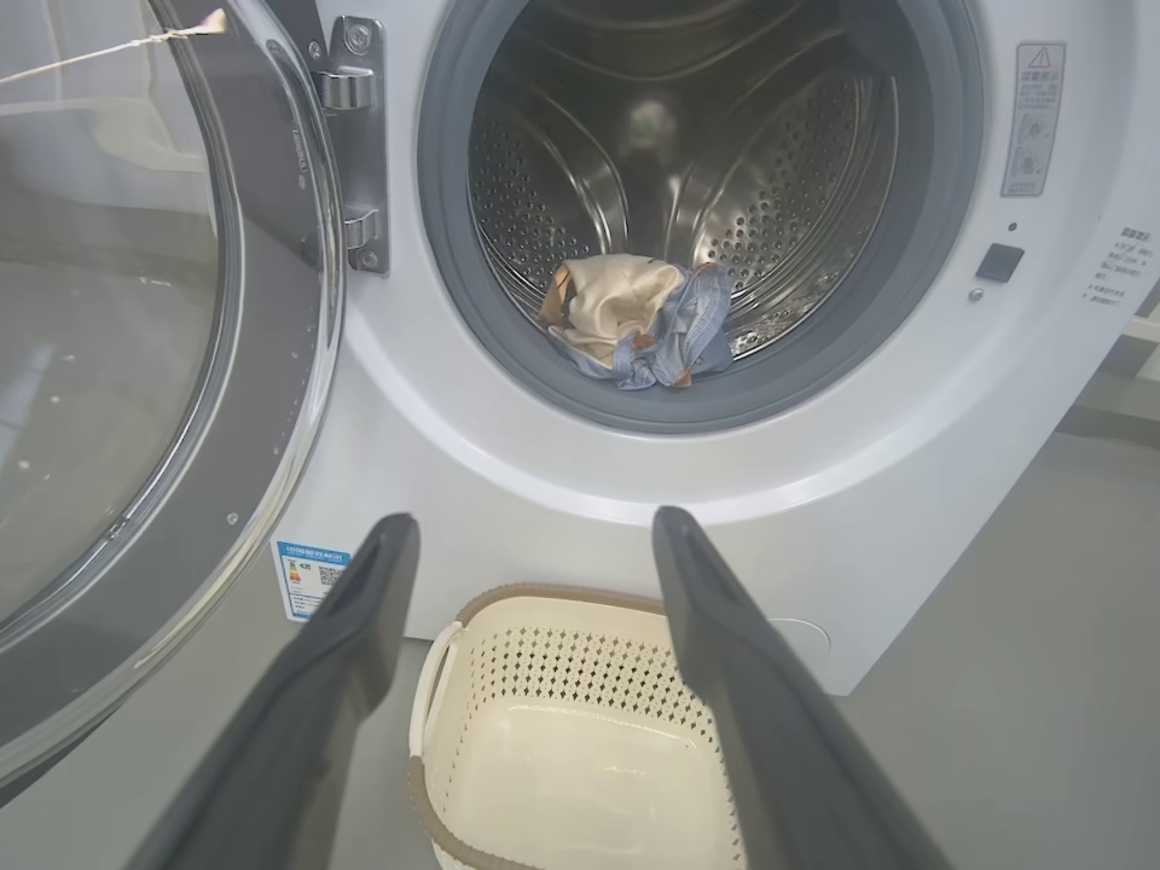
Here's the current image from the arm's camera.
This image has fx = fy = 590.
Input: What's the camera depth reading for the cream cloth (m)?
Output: around 0.422 metres
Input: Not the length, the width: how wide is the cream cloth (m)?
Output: around 0.084 metres
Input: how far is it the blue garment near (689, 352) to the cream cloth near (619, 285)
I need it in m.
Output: around 0.071 metres
